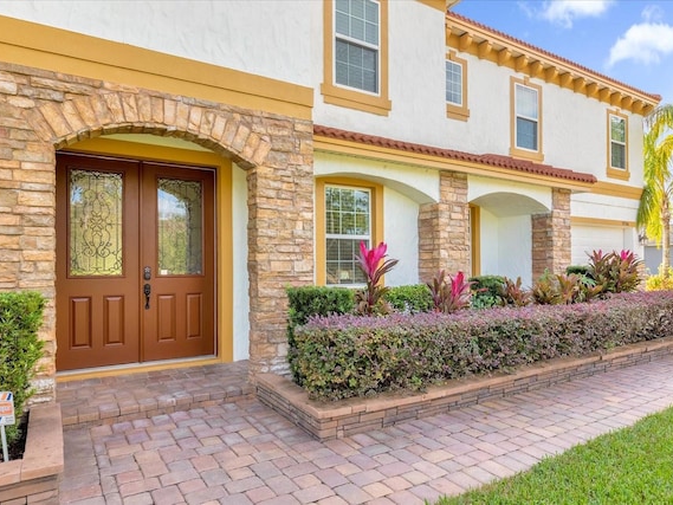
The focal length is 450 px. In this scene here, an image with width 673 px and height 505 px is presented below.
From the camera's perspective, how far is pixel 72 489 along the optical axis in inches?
132

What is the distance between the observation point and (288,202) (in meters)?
6.02

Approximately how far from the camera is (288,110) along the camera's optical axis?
612 centimetres

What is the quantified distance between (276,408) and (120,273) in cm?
293

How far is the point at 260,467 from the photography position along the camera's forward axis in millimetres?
3742

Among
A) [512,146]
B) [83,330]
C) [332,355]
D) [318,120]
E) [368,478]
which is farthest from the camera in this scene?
[512,146]

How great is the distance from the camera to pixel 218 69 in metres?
5.58

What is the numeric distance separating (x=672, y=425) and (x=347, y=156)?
18.0ft

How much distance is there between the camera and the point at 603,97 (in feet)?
43.9

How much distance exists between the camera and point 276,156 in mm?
5962

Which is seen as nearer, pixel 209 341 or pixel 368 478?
pixel 368 478

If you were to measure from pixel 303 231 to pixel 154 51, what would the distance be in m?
2.80

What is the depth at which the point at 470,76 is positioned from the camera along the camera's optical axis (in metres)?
10.4

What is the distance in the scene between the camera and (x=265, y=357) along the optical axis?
18.7 ft

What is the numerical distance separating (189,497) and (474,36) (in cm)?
1055

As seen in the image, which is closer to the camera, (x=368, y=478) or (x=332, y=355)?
(x=368, y=478)

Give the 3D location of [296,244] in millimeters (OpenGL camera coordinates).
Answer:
(-545, 112, -6072)

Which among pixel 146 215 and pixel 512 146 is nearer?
pixel 146 215

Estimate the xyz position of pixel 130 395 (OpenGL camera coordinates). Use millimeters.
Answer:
(-2352, -1635, -5099)

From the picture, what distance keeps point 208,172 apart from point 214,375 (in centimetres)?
297

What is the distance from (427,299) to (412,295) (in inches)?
10.8

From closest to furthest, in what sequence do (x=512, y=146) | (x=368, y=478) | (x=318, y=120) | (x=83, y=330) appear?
1. (x=368, y=478)
2. (x=83, y=330)
3. (x=318, y=120)
4. (x=512, y=146)

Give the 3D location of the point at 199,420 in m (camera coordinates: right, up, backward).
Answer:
(-1.46, -1.78, -4.76)
